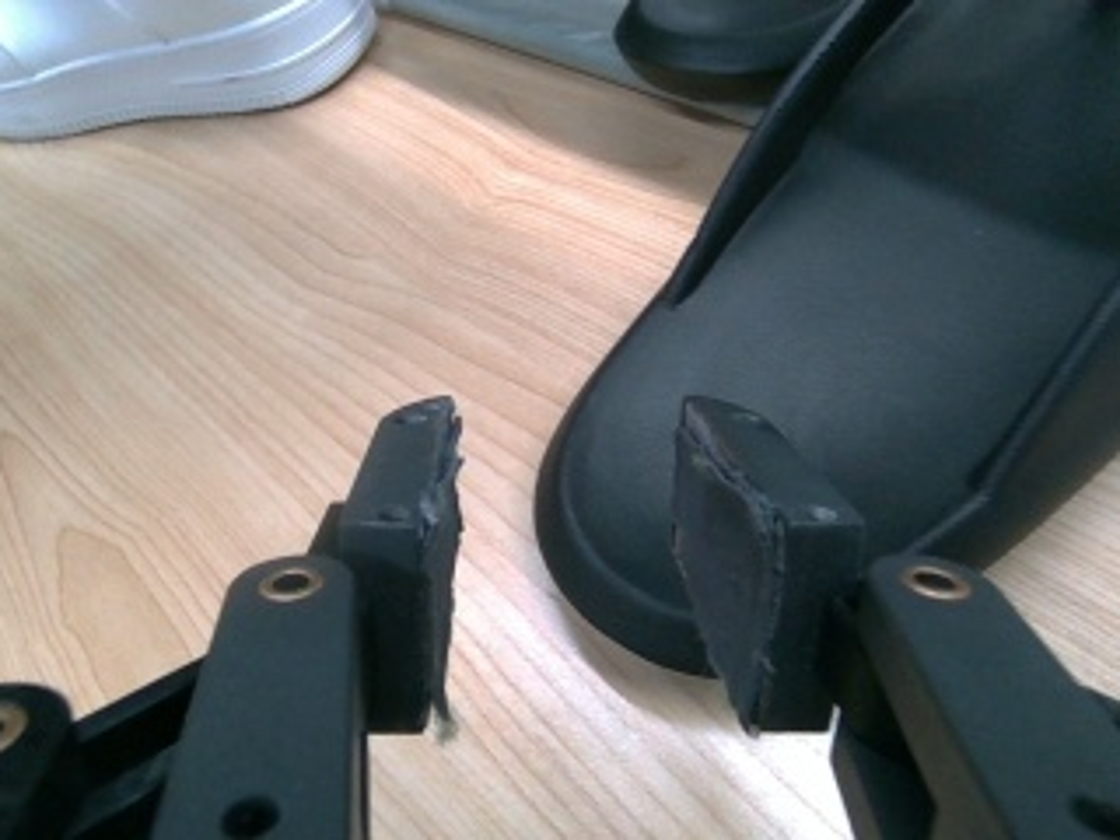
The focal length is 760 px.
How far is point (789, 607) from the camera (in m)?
0.073
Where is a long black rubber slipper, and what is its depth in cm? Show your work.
Position in the image: (957, 288)
Edge pixels: (726, 179), (1115, 447)
Size in the image = sqrt((1115 - 726)**2 + (447 - 179)**2) = 472 px
Actual size ~ 10.2 cm
Distance = focal length * actual size / size in the image = 760 * 10.2 / 472 = 16.4 cm
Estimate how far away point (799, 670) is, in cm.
7.5
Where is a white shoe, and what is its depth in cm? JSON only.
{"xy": [40, 68], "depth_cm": 35.8}
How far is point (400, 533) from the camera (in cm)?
7.4
